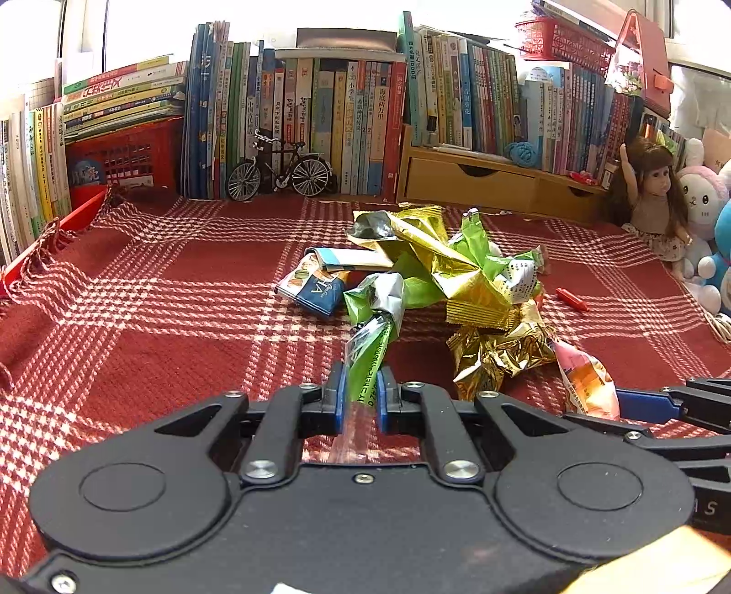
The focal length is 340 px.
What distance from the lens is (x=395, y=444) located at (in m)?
0.18

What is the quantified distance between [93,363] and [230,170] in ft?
1.26

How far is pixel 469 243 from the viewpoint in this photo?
0.806 ft

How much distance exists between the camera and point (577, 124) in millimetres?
515

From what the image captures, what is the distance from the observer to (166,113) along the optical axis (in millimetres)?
394

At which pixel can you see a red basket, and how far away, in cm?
[124,157], 42.1 cm

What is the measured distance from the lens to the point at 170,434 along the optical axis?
71mm

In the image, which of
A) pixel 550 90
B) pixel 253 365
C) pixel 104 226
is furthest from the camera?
pixel 550 90

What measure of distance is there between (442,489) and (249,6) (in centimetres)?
81.0

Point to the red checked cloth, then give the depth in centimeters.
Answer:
[182, 297], 27.1 centimeters

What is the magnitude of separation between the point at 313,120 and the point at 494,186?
12.71 inches

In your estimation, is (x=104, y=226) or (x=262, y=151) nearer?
(x=104, y=226)

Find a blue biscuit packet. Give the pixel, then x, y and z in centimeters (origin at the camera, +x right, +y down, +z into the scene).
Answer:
(315, 286), at (-3.8, -0.1, 27.0)

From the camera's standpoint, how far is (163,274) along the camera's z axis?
0.29m

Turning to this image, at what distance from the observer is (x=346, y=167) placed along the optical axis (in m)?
0.55

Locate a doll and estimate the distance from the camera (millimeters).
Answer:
[648, 192], 457 millimeters

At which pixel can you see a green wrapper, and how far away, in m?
(372, 329), 0.161 m

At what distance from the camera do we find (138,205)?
0.40 metres

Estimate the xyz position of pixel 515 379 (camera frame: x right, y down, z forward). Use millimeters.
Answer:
(114, 69, 232)

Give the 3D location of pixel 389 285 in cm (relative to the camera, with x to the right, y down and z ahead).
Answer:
(1.4, -0.1, 17.5)

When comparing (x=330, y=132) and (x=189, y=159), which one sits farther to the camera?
(x=330, y=132)

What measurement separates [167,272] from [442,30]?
0.58m

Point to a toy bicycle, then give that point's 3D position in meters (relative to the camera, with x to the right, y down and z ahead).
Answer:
(278, 170), at (-0.137, -0.188, 0.515)
